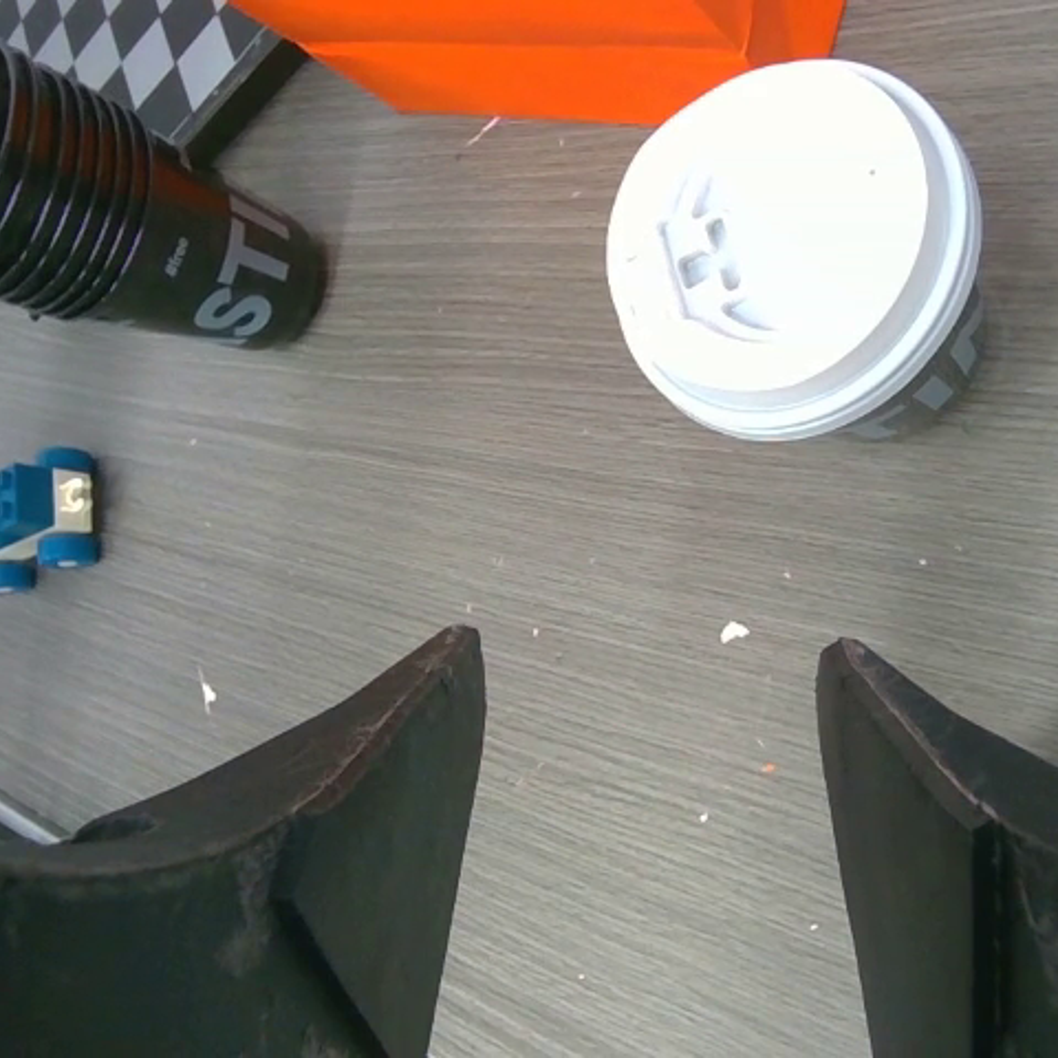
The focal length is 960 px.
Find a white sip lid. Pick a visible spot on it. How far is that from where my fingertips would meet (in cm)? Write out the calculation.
Where the fingertips would meet: at (648, 656), depth ≈ 14.9 cm
White sip lid: at (792, 225), depth ≈ 21.5 cm
Forward = object depth - fingertip depth = 21.5 - 14.9 = 6.6 cm
Right of the fingertips ≈ 3.1 cm
Down from the fingertips ≈ -8.9 cm
Distance = √(forward² + right² + down²) = √(6.6² + 3.1² + (-8.9)²) = 11.5 cm
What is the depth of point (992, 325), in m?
0.291
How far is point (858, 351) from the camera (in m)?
0.205
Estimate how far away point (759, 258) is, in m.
0.219
